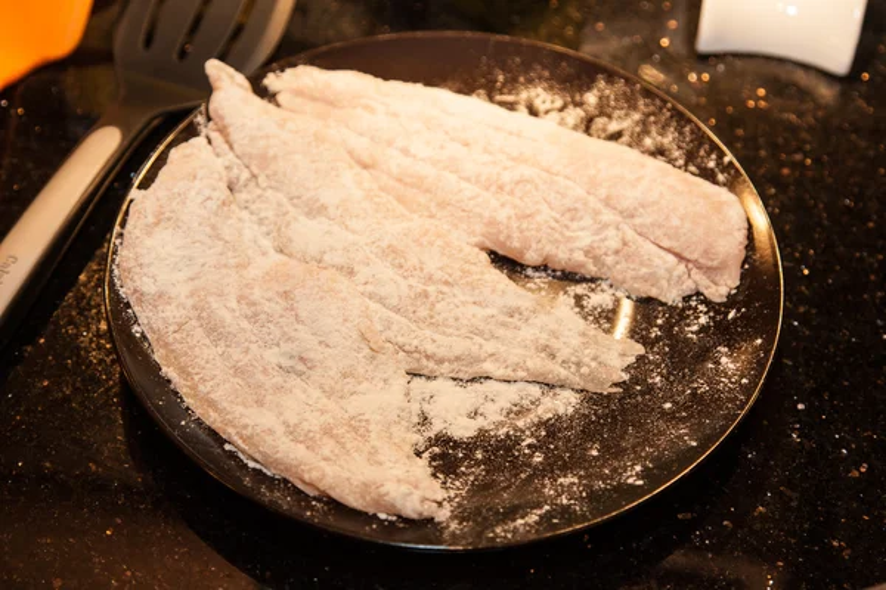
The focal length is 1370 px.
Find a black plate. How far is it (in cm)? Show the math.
Pixel: (603, 428)
Endpoints: (154, 416), (780, 269)
Span in pixels = √((780 - 154)² + (416 - 269)²) = 643 px
Real span ≈ 25.3 cm
Depth = focal length × real span / span in pixels = 1370 × 25.3 / 643 = 53.9 cm
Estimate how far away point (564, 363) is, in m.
0.546
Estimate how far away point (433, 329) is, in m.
0.551
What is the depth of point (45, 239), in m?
0.582
